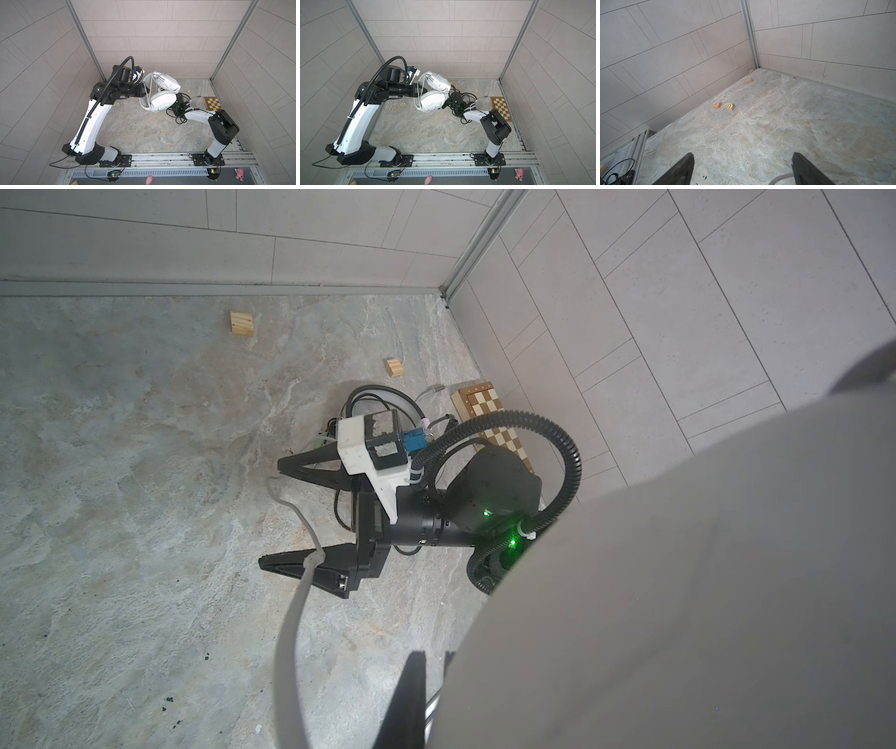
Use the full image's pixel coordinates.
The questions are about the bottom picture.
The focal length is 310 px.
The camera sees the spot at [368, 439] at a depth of 218 mm.
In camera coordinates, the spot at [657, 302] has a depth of 573 mm.
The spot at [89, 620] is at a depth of 337 mm.
